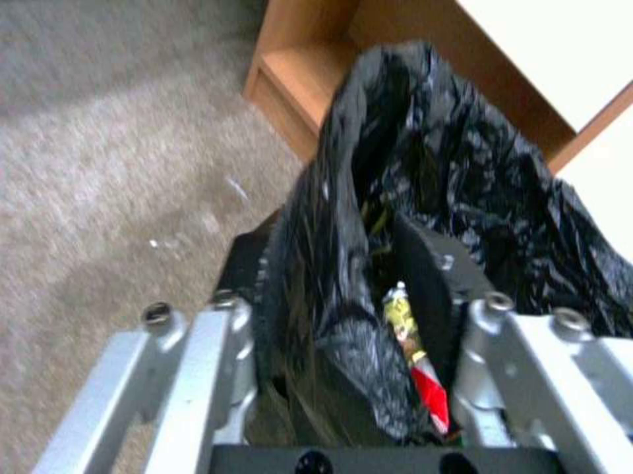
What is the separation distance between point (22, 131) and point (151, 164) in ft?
0.408

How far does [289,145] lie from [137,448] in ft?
1.242

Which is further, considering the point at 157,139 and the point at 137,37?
the point at 137,37

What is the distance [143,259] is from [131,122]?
162mm

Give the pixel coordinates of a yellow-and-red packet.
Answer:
(415, 355)

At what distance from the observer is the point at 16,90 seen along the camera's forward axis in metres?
0.360

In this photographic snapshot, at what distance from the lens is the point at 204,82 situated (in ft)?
1.679

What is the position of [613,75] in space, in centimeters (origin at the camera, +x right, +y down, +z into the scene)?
(27.4, -11.2, 29.2)

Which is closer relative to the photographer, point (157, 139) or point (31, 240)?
point (31, 240)

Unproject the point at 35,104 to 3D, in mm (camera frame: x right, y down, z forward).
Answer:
(-316, -114, 363)

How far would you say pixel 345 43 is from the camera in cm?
67.2

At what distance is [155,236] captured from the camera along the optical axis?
1.162ft

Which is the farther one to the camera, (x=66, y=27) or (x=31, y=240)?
(x=66, y=27)

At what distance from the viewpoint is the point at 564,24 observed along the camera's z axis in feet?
0.974

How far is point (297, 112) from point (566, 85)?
0.339m

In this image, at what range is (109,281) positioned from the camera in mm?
310

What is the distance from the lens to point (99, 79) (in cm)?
42.0

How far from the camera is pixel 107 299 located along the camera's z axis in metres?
0.301
